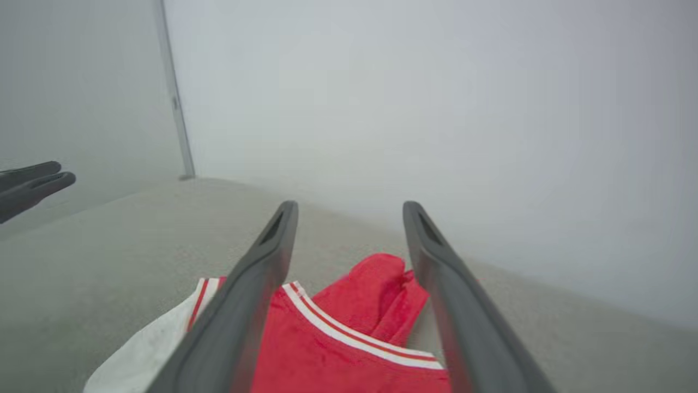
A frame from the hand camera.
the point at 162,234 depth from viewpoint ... 40 centimeters
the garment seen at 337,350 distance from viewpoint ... 23 centimeters
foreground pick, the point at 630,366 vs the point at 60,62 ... the point at 630,366
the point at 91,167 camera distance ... 77 centimeters
